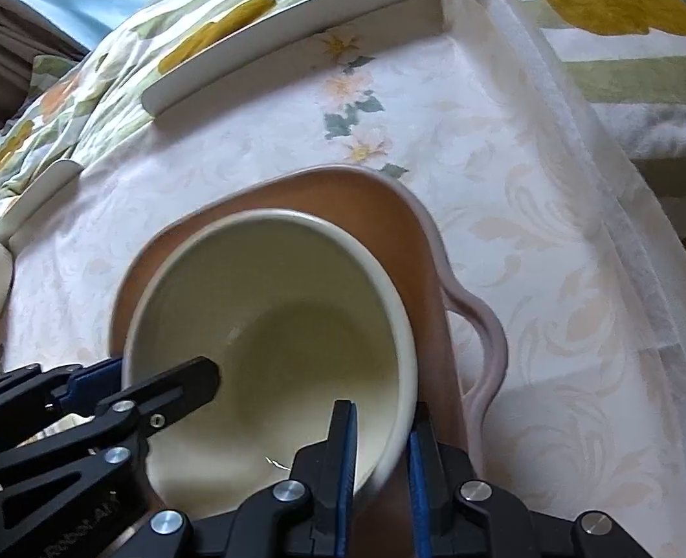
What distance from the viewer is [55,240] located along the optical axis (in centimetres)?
30.7

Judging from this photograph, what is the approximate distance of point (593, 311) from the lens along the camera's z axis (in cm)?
13.9

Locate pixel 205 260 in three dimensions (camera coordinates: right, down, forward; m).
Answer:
(-0.050, -0.007, 0.140)

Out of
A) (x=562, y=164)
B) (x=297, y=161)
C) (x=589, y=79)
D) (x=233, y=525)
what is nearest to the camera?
(x=233, y=525)

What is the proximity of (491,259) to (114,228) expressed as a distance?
26.3cm

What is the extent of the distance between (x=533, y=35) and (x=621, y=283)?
0.379ft

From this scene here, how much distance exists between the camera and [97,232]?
27.8 cm

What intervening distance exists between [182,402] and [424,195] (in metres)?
0.137

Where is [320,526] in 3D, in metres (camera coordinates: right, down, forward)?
(-0.005, 0.048, 0.067)

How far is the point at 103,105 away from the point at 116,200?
0.672 meters

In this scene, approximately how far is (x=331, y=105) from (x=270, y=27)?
9.6 cm

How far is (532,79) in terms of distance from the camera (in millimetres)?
151

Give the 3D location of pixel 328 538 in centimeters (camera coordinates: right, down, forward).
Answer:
(-0.4, 4.9, 6.4)

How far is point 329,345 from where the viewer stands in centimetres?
14.9

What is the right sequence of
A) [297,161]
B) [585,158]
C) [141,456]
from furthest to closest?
[297,161] > [585,158] > [141,456]

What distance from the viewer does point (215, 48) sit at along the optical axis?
25.2 cm

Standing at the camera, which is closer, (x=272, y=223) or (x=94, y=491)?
(x=94, y=491)

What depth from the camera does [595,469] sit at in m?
0.118

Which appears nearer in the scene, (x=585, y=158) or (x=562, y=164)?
(x=585, y=158)

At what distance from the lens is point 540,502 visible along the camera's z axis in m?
0.125

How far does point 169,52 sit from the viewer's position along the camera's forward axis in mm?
675

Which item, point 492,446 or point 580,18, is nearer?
point 492,446

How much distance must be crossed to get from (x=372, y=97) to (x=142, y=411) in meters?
0.194
